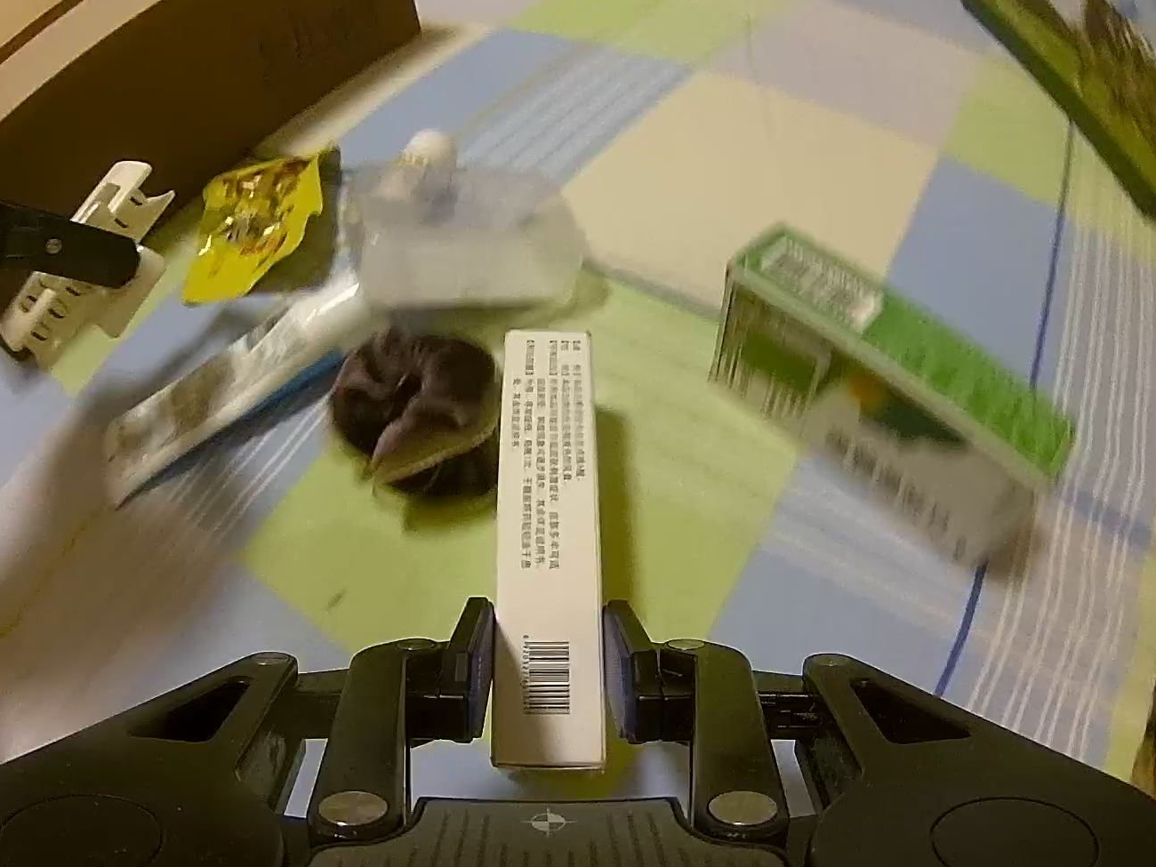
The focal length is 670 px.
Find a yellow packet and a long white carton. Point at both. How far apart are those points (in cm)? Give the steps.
Yellow packet: pixel (260, 209), depth ≈ 28.9 cm
Long white carton: pixel (546, 722), depth ≈ 11.6 cm
Offset across the image ≈ 22.1 cm
Depth offset = 28.9 - 11.6 = 17.3 cm
Total distance = √(offset across the image² + depth offset²) = √(22.1² + 17.3²) = 28.1 cm
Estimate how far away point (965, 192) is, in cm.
26.5
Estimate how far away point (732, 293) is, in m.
0.19
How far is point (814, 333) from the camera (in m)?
0.18
